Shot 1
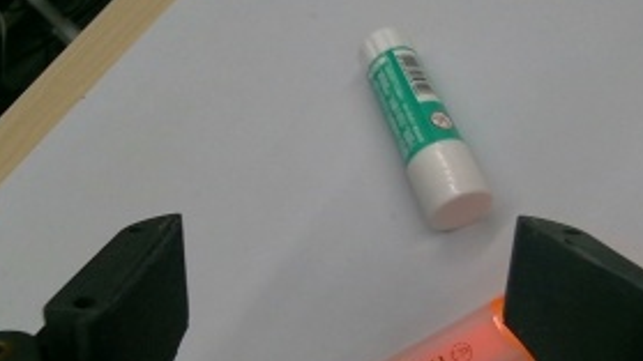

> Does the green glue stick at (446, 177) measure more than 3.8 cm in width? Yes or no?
No
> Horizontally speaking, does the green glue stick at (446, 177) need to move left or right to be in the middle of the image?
Left
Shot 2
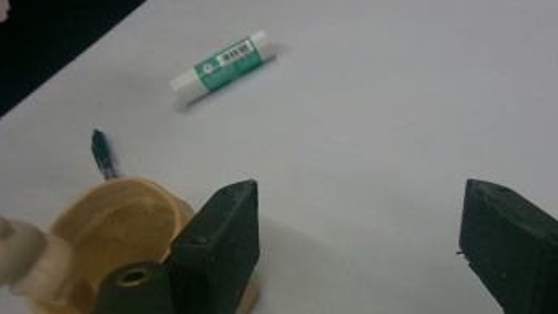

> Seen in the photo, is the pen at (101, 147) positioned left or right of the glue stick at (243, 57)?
Left
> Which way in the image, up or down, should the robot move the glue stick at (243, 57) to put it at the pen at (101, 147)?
Down
